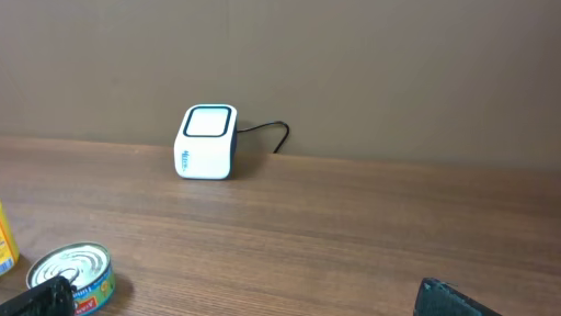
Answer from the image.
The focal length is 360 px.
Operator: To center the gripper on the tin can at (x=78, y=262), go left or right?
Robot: Left
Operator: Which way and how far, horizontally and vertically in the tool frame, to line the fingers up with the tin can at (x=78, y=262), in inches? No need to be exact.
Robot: Left 6 in, down 6 in
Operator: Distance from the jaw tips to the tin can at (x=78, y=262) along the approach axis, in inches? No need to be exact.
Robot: Roughly 8 in
